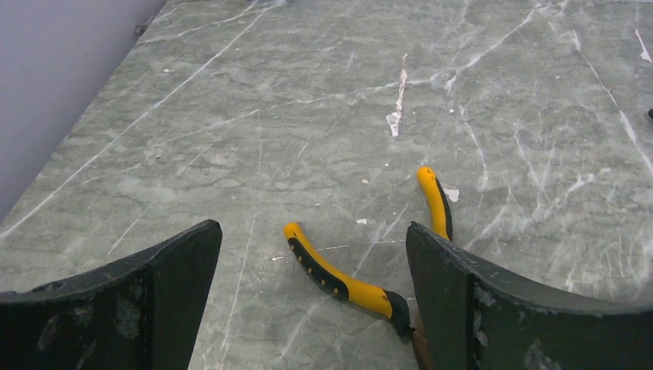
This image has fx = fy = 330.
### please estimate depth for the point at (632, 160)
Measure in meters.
0.250 m.

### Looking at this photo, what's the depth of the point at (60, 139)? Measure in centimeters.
30.0 cm.

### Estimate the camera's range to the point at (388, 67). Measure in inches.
12.4 in.

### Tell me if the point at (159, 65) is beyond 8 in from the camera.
Yes.

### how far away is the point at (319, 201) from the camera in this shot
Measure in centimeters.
24.2 cm.

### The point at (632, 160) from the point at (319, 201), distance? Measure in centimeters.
24.0 cm.

